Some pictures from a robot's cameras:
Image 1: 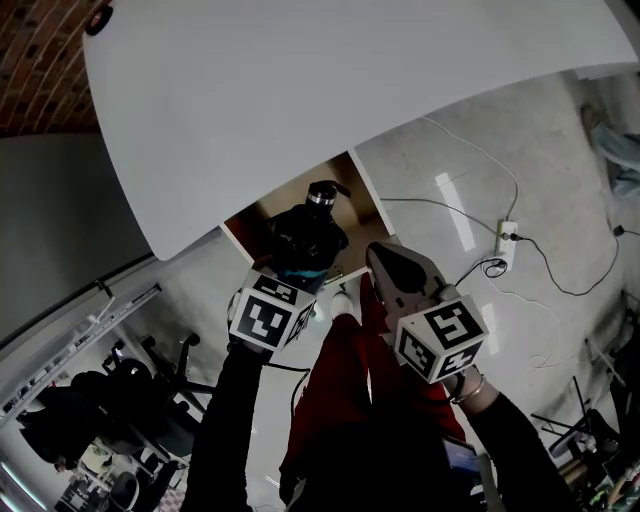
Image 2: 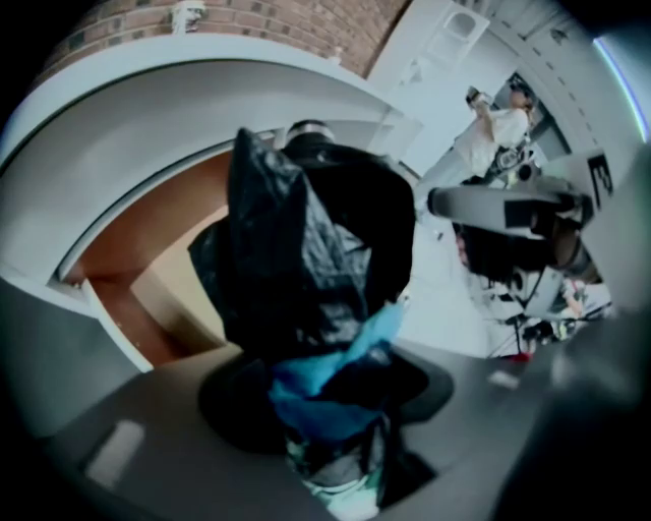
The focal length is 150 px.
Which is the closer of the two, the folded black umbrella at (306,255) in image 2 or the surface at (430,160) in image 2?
The folded black umbrella at (306,255) in image 2
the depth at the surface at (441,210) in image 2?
9.0 centimetres
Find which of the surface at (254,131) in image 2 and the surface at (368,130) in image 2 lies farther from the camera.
The surface at (368,130) in image 2
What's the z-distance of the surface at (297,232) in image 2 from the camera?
5.4 centimetres
